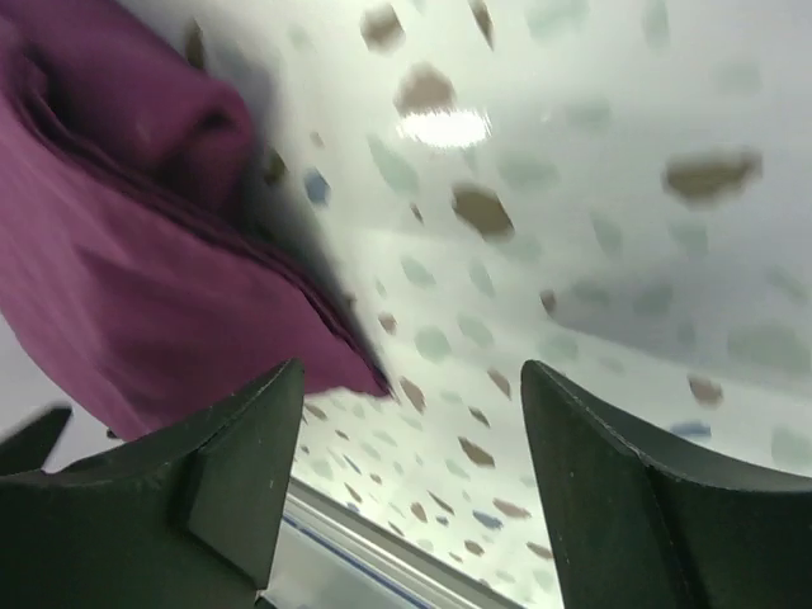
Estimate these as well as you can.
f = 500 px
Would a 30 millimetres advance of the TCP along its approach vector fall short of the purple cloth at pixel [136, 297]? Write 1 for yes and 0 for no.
1
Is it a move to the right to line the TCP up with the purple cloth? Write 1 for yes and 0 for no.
0
